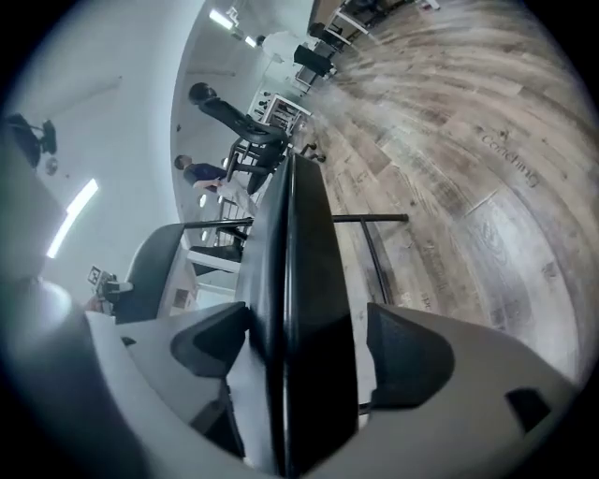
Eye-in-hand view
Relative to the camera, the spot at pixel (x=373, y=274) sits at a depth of 19 inches.
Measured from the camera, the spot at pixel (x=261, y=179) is 46 inches away.
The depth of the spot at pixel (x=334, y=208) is 31 inches.
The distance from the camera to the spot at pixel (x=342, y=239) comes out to 27 inches.
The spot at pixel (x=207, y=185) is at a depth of 76 inches.
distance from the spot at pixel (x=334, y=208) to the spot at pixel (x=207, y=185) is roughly 84 inches
